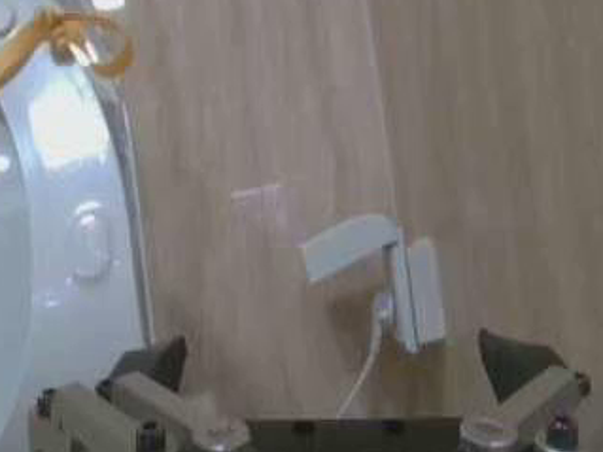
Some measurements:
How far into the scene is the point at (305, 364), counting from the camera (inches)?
~32.6 inches
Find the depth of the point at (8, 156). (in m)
~0.548 meters
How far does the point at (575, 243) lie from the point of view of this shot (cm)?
~37.3 centimeters
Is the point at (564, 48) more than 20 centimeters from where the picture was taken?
Yes
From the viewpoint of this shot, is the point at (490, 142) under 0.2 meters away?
No
